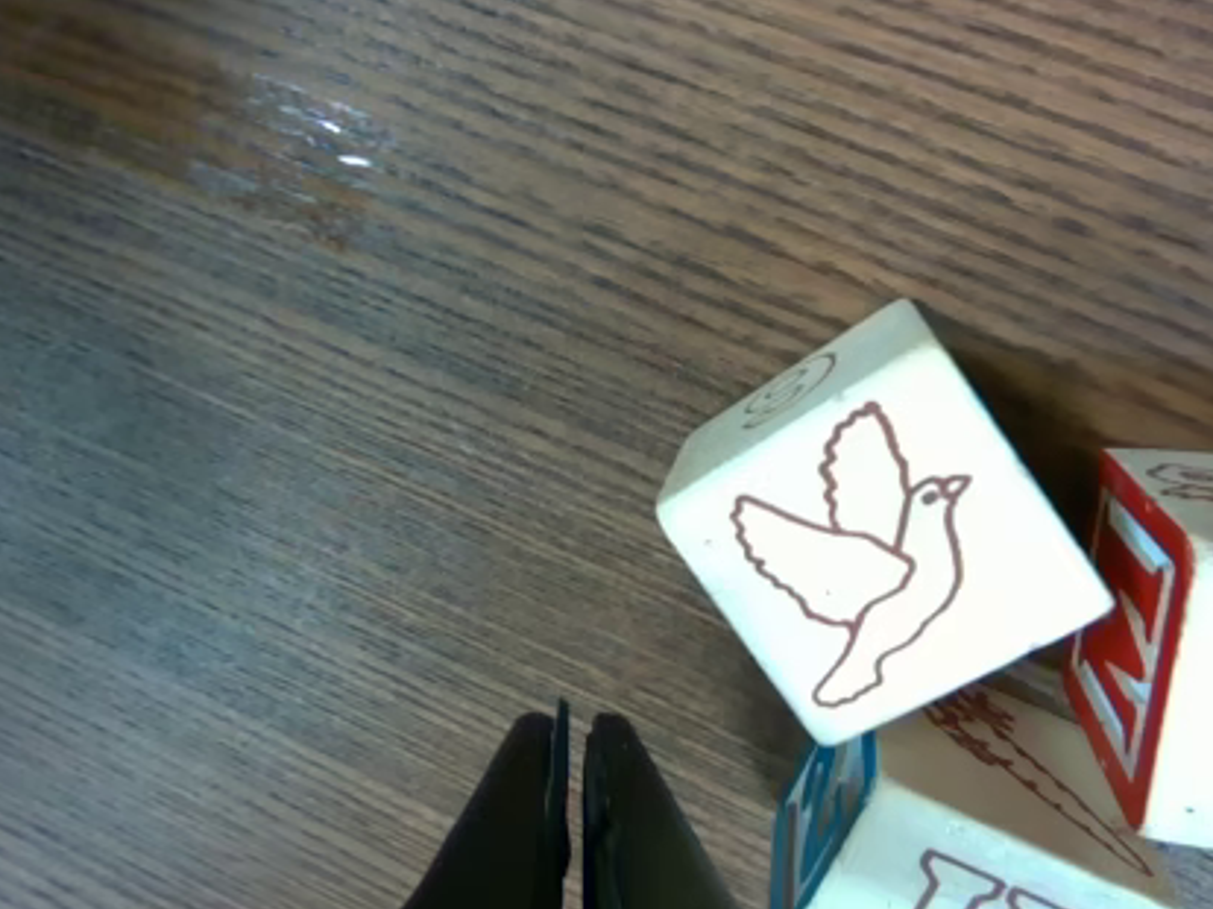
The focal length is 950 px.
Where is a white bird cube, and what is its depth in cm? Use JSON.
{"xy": [859, 520], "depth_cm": 8.4}
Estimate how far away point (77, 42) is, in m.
0.124
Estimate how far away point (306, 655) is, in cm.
13.8
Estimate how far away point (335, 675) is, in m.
0.138
